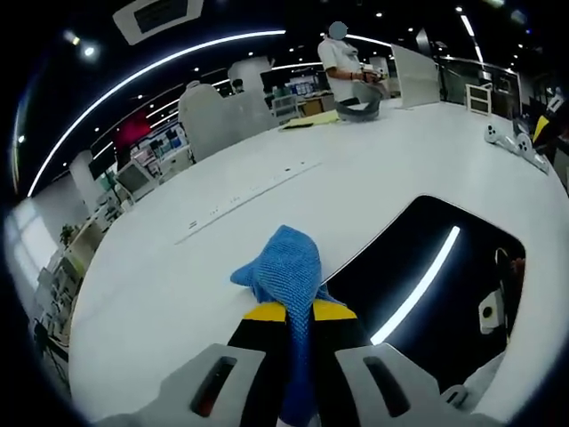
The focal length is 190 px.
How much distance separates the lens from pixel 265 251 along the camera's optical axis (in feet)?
0.451

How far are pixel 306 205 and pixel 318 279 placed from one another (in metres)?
0.146

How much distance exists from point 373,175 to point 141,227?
0.552 meters

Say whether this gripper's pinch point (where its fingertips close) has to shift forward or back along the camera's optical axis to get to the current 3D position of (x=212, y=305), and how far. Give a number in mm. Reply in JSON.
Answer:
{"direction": "forward", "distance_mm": 30}

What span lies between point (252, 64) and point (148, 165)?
4.606 meters

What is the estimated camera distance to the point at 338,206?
226 millimetres

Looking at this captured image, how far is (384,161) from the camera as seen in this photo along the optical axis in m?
0.293

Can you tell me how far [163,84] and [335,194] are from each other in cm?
634.9

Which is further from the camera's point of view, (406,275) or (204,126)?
(204,126)

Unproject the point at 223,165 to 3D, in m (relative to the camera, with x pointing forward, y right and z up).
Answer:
(0.549, -0.229, 0.167)

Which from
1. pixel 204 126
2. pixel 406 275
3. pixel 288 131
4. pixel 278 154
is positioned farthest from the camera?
pixel 204 126

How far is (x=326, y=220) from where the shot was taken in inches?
8.35

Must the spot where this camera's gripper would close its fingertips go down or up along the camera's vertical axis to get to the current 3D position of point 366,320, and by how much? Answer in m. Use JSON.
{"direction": "down", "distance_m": 0.019}

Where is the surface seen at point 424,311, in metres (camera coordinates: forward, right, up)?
(0.096, 0.089, -0.065)

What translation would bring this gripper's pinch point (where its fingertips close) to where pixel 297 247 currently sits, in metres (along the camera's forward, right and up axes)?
(0.007, 0.004, 0.029)

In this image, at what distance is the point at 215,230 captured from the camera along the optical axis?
0.257 metres

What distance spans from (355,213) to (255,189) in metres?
0.187

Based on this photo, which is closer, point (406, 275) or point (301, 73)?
point (406, 275)

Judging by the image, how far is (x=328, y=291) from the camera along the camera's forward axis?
0.446 ft

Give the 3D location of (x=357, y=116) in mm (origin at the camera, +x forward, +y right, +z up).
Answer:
(565, 217, 353)

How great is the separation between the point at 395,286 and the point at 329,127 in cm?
59.5

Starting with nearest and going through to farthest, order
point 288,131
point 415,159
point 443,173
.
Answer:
1. point 443,173
2. point 415,159
3. point 288,131

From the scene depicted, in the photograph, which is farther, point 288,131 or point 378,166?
point 288,131

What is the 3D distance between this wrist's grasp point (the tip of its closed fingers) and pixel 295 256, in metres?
0.025

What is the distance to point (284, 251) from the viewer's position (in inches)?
5.08

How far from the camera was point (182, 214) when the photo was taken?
1.121 feet

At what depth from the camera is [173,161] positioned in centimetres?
197.2
